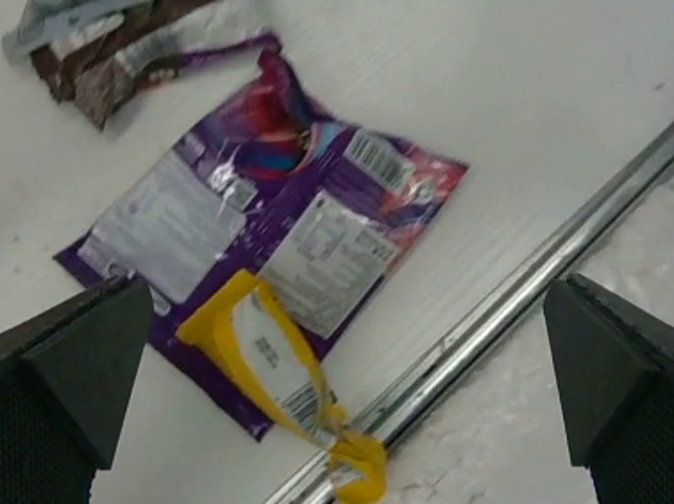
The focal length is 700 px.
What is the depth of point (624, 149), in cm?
37.9
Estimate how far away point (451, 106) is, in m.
0.37
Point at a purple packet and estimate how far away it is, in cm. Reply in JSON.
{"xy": [308, 199], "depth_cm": 33.4}
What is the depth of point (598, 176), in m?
0.38
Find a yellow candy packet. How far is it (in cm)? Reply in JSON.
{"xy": [245, 331], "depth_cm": 32.8}
